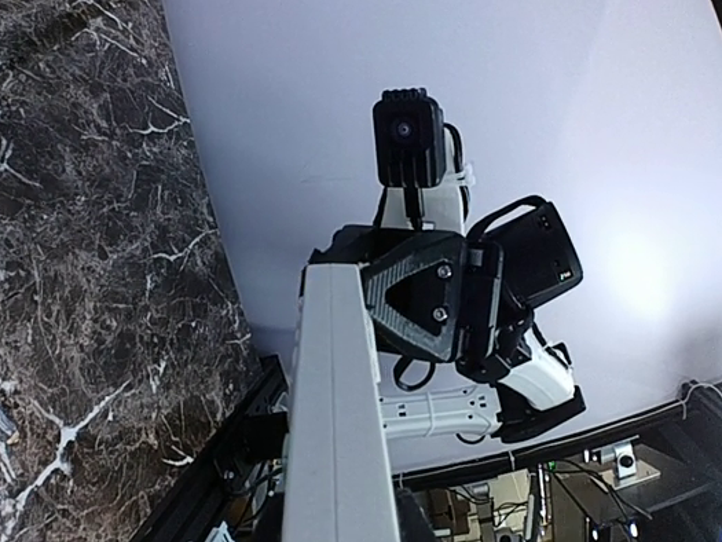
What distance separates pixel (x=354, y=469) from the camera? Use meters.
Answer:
0.083 m.
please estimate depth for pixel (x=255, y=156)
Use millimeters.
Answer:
744 mm.
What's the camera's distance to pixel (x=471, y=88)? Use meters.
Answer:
0.688 m.
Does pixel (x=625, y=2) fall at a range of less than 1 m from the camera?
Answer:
Yes.
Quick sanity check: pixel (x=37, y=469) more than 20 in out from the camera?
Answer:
No.
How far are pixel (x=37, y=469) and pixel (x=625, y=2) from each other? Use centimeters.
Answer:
97.5 cm.
